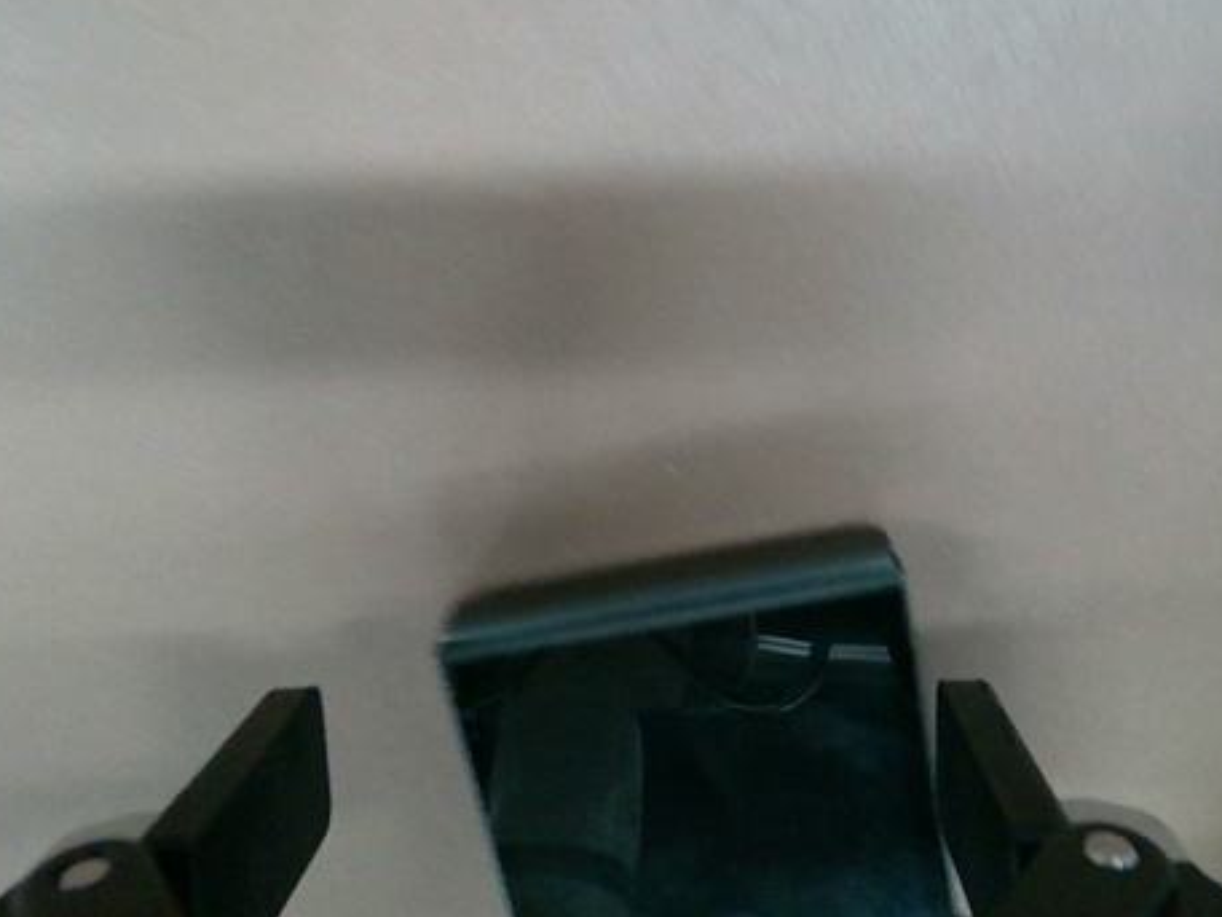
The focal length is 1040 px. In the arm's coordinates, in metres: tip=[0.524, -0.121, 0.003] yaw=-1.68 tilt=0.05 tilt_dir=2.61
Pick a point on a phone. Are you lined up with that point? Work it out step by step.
Phone: pixel (695, 778)
Going straight down, the gripper lands at: (632, 703)
Error right in the image: about 0.009 m
Error up in the image: about -0.013 m
Image right, in the arm's axes = (cos(yaw), sin(yaw)) = (cos(-1.68), sin(-1.68)) = (-0.109, -0.994)
Image up, in the arm's axes = (-sin(yaw), cos(yaw)) = (0.994, -0.109)
Move = error right * image right + error up * image up = 0.009 * (-0.109, -0.994) + (-0.013) * (0.994, -0.109) = (-0.014, -0.008) m
Target = tip + move = (0.524, -0.121) + (-0.014, -0.008) = (0.510, -0.129) m
Distance to move = sqrt((-0.014)^2 + (-0.008)^2) = 0.016 m
Lined up (within 0.02 m)? 0.016 < 0.02, so yes
